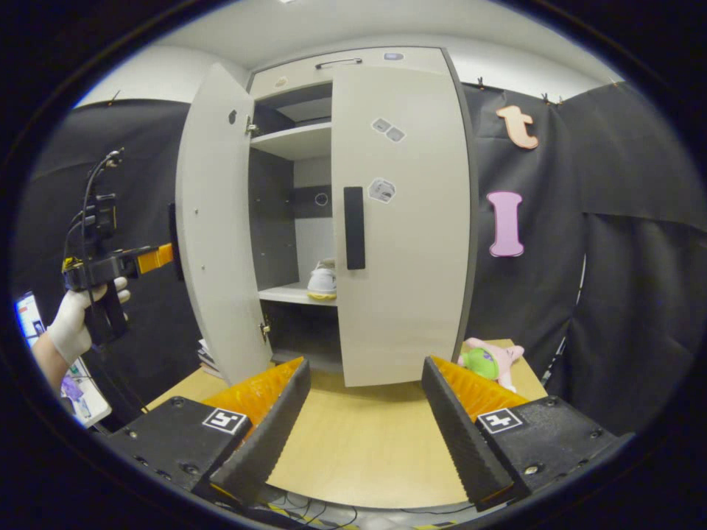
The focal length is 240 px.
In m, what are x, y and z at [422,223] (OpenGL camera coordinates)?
(0.118, 0.082, -0.389)

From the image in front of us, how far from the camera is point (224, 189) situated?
0.413m

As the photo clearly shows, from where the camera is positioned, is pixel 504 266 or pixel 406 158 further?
pixel 504 266

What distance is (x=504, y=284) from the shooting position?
873mm

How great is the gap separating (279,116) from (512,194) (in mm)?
941

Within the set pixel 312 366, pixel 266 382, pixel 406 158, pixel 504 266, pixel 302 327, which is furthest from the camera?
pixel 504 266

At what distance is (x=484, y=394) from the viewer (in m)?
0.086

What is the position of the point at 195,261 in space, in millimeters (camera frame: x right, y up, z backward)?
(-277, 9, -348)

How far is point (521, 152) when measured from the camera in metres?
0.736

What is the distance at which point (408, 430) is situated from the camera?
415 millimetres

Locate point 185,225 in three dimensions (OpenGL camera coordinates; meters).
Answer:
(-0.281, 0.077, -0.319)

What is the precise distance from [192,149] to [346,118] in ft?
0.932

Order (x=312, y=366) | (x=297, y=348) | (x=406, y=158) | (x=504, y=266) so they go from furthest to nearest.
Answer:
(x=504, y=266) → (x=297, y=348) → (x=312, y=366) → (x=406, y=158)

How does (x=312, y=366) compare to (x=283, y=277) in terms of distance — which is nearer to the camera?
(x=312, y=366)

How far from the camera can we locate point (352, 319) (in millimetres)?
434

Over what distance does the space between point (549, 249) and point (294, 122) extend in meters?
1.169

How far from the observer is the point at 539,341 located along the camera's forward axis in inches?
33.98

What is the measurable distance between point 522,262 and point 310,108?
41.05 inches

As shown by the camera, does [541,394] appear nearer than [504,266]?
Yes

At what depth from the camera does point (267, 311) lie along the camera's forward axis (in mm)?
585

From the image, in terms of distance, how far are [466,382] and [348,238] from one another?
30.4 cm

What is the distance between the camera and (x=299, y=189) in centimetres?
72.6

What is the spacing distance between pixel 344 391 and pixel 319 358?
5.47 inches
